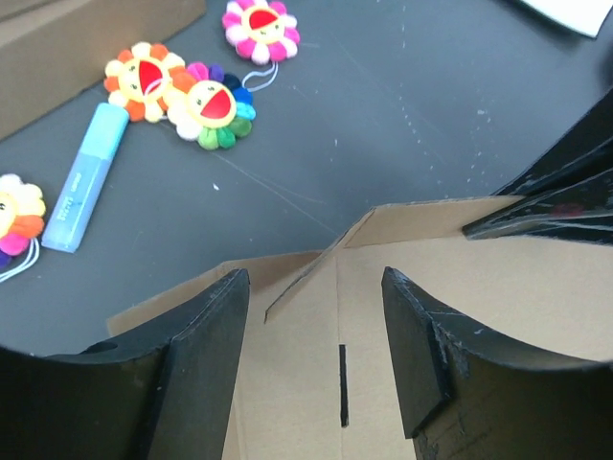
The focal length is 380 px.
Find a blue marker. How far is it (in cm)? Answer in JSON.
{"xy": [87, 176], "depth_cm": 27.0}
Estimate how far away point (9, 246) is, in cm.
24.4
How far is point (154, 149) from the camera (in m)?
0.30
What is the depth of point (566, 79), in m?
0.41
